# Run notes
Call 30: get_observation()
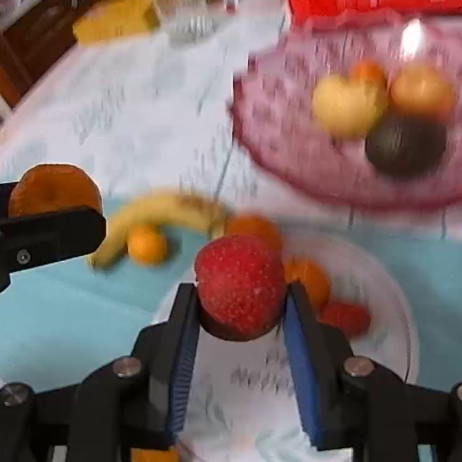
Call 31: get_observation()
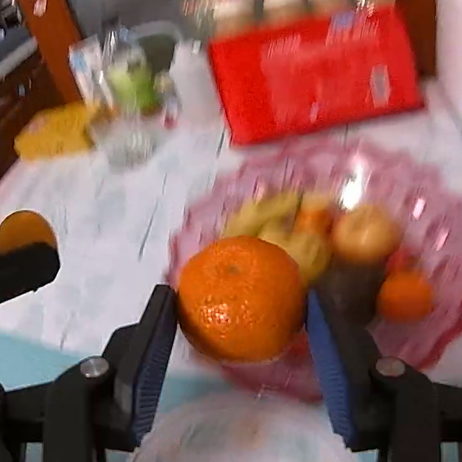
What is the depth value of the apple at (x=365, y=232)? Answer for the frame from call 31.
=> ~31.7 centimetres
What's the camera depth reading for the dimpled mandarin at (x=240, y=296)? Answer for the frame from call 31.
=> ~10.8 centimetres
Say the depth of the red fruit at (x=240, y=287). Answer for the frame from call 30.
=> ~10.5 centimetres
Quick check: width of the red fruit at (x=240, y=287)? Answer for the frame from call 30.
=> ~2.6 centimetres
